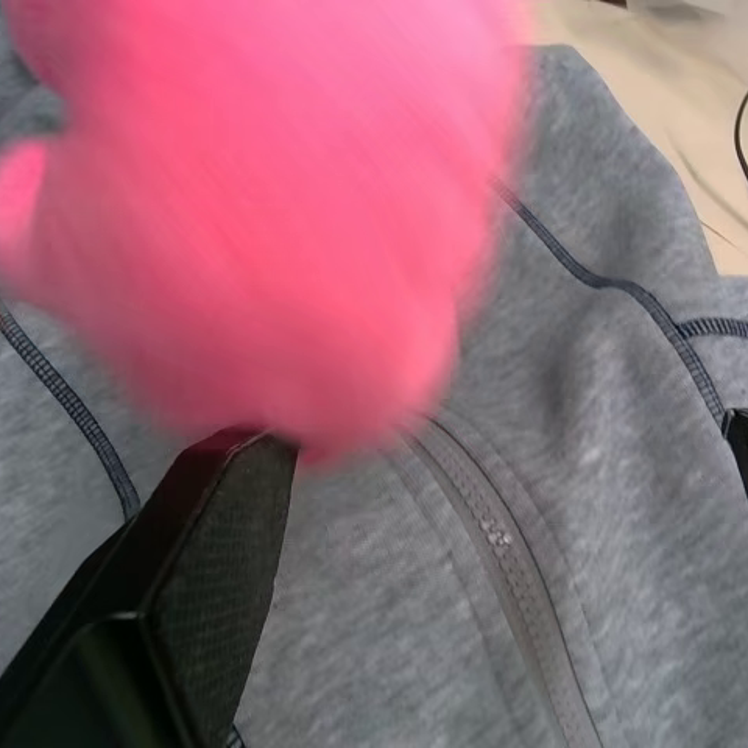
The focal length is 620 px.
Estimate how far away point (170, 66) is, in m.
0.072
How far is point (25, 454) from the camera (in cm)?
19.2
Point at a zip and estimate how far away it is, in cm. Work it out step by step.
Position in the image: (472, 494)
Edge pixels: (498, 595), (540, 574)
Span in pixels = √((540 - 498)² + (595 - 574)²) = 47 px
Real span ≈ 1.2 cm
Depth = focal length × real span / span in pixels = 620 × 1.2 / 47 = 15.8 cm
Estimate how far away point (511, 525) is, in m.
0.163
